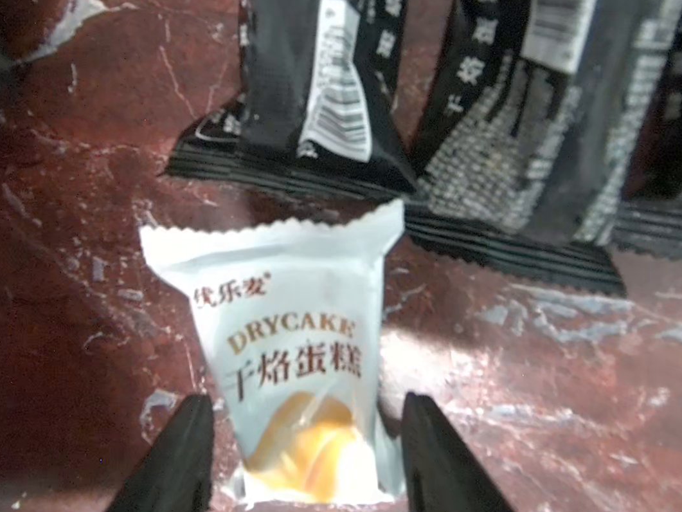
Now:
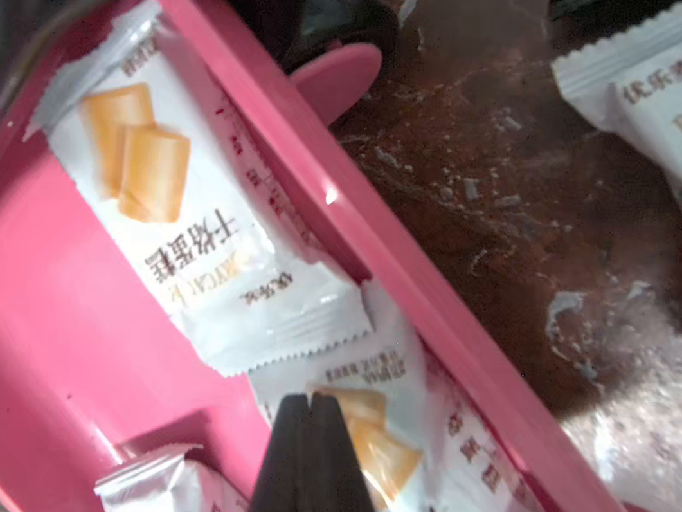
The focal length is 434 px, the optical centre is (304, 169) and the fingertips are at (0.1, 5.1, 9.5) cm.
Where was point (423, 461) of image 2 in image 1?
out of view
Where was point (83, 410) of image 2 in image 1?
out of view
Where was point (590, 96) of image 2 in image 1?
[171, 277]
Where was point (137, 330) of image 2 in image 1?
out of view
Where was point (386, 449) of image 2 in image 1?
out of view
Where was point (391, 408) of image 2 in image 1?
out of view
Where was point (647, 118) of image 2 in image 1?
[208, 327]
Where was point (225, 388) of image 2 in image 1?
out of view
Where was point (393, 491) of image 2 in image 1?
out of view
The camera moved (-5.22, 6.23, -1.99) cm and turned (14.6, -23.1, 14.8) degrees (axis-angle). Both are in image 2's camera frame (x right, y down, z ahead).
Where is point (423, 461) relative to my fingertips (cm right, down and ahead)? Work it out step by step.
In image 1: out of view, so can't triangulate
Depth by eye ≈ 9.7 cm
Right of the camera ≈ 2.7 cm
Down from the camera ≈ 6.1 cm
From the fingertips = (right, down, depth) - fingertips = (2.7, 6.1, 9.7) - (0.1, 5.1, 9.5) = (2.6, 1.0, 0.2) cm
Between the fingers? maybe
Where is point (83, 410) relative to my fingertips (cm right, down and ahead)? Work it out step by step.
In image 1: out of view, so can't triangulate
Depth by eye ≈ 16.8 cm
Right of the camera ≈ -8.6 cm
Down from the camera ≈ 8.7 cm
From the fingertips = (right, down, depth) - fingertips = (-8.6, 8.7, 16.8) - (0.1, 5.1, 9.5) = (-8.7, 3.6, 7.3) cm
Between the fingers? no
